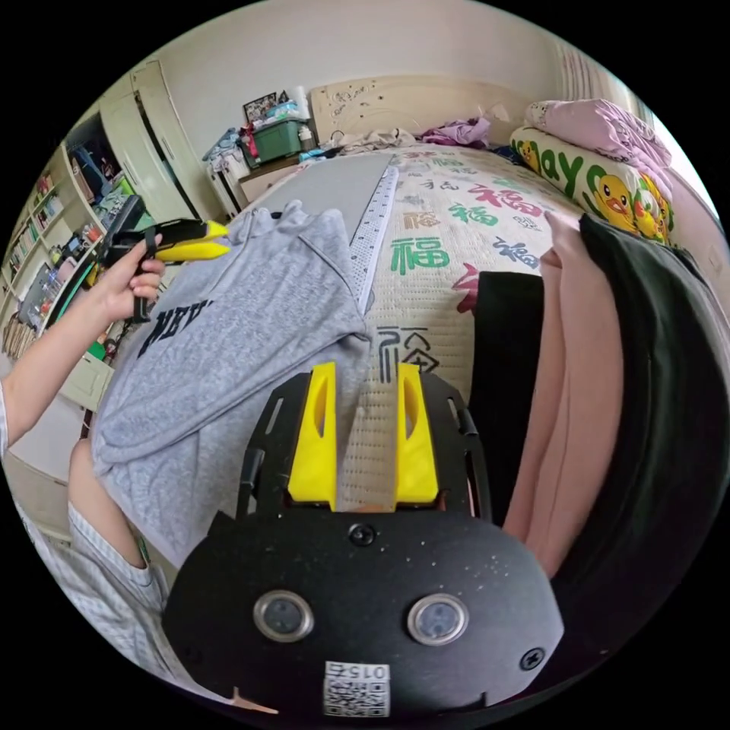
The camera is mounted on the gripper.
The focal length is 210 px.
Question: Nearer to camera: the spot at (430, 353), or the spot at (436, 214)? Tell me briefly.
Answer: The spot at (430, 353).

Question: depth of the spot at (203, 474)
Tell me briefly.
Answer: Somewhere near 0.175 m.

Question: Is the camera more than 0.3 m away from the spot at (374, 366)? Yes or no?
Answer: no

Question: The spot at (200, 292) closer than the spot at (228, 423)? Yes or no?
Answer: no

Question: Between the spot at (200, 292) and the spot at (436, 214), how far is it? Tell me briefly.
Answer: About 0.506 m.

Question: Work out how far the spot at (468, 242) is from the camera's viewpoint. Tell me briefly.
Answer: The depth is 0.307 m.

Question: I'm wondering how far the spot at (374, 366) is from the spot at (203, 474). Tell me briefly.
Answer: They're about 0.223 m apart.

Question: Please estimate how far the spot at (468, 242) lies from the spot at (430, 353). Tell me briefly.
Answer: I get 0.242 m.

